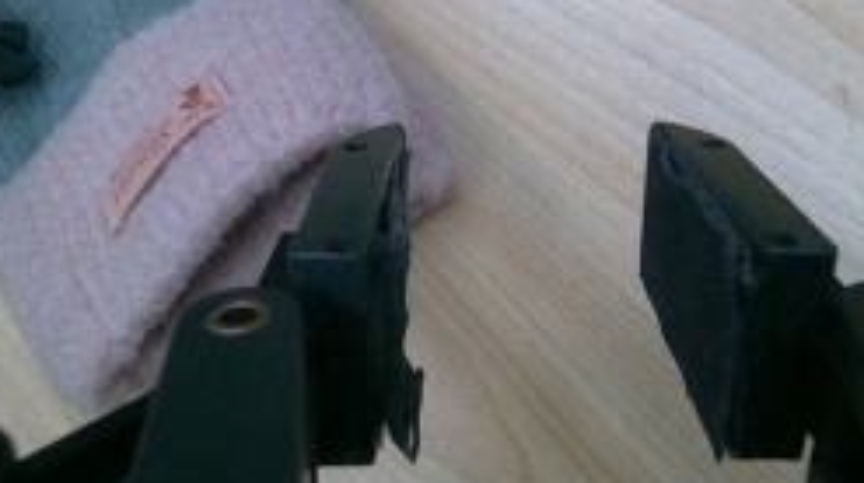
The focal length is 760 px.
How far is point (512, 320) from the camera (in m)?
0.156
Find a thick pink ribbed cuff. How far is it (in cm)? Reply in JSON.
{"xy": [267, 36], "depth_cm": 15.7}
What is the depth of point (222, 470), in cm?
5.2
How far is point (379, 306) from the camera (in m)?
0.077
